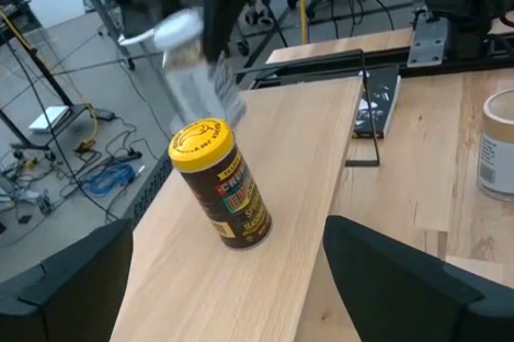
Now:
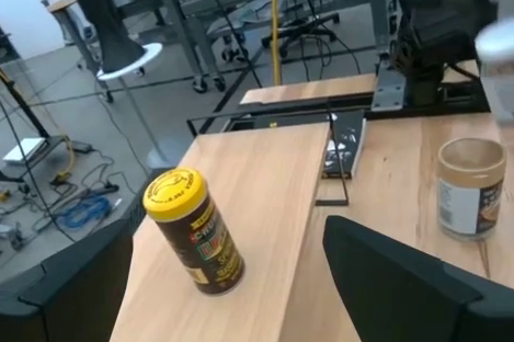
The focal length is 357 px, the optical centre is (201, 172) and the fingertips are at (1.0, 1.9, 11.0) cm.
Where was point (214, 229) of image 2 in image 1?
[241, 181]
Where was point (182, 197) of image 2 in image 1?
[208, 146]
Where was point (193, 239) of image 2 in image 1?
[220, 190]
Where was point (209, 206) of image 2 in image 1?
[237, 157]
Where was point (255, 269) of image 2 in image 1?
[282, 225]
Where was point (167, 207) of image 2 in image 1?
[193, 157]
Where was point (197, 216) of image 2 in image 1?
[224, 167]
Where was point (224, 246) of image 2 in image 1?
[251, 199]
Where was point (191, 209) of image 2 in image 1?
[218, 160]
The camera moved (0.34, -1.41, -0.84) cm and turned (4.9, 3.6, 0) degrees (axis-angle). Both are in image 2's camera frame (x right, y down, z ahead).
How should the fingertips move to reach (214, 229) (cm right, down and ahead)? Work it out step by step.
In image 1: (241, 181)
Lens distortion: small
Without the rotation = (241, 181) rotated by (-4.9, -3.6, 0) degrees = (219, 212)
Disparity in y = 212 - 229 = -17 px
Pixels from centre = 212 - 172 = 40 px
Depth = (focal length * move down - pixels from centre * move ahead) / disparity = (357 * (-1.41) - 40 * (-0.84)) / (-17) = (-503.37 - (-33.6)) / (-17) = -469.77 / (-17) = 27.6 cm
Right of the camera = (x - centre x) * depth / focal length = (214 - 201) * 27.6 / 357 = 1.0 cm
Down from the camera = (y - centre y) * depth / focal length = (229 - 172) * 27.6 / 357 = 4.4 cm
Offset = (right, down, depth) - fingertips = (1.0, 4.4, 27.6) - (1.0, 1.9, 11.0) = (0.0, 2.5, 16.6) cm
Between the fingers? no
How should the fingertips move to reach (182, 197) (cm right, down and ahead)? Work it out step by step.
In image 1: (208, 146)
Lens distortion: small
Without the rotation = (208, 146) rotated by (-4.9, -3.6, 0) degrees = (186, 177)
Disparity in y = 177 - 197 = -20 px
Pixels from centre = 177 - 172 = 5 px
Depth = (focal length * move down - pixels from centre * move ahead) / disparity = (357 * (-1.41) - 5 * (-0.84)) / (-20) = (-503.37 - (-4.2)) / (-20) = -499.17 / (-20) = 25.0 cm
Right of the camera = (x - centre x) * depth / focal length = (182 - 201) * 25.0 / 357 = -1.3 cm
Down from the camera = (y - centre y) * depth / focal length = (197 - 172) * 25.0 / 357 = 1.8 cm
Offset = (right, down, depth) - fingertips = (-1.3, 1.8, 25.0) - (1.0, 1.9, 11.0) = (-2.3, -0.1, 14.0) cm
Between the fingers? no
